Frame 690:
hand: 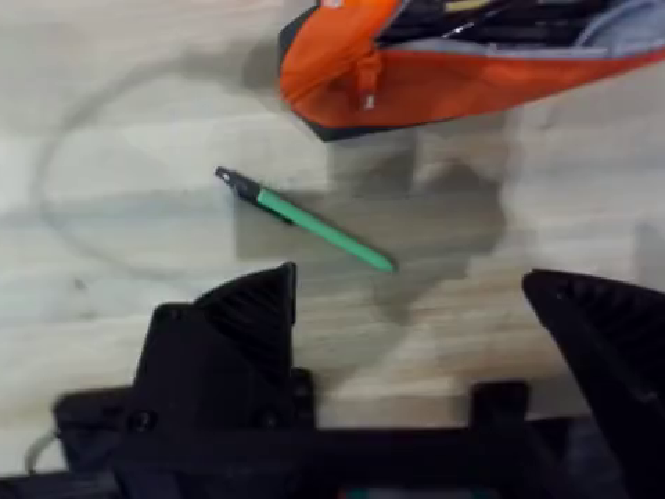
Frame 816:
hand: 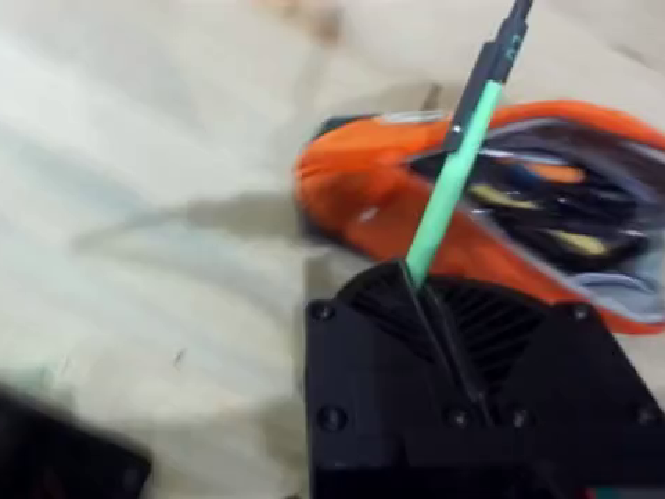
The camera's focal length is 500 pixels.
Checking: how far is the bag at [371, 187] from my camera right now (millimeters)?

~268 mm.

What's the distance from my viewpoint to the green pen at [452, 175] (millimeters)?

~195 mm.

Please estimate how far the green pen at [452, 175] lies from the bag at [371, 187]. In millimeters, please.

~78 mm.

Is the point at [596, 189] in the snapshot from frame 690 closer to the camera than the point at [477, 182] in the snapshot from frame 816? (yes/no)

No.

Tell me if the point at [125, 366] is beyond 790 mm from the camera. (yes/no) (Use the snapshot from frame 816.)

No.

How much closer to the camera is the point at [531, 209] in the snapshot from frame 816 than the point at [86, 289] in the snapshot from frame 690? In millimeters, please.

49 mm.

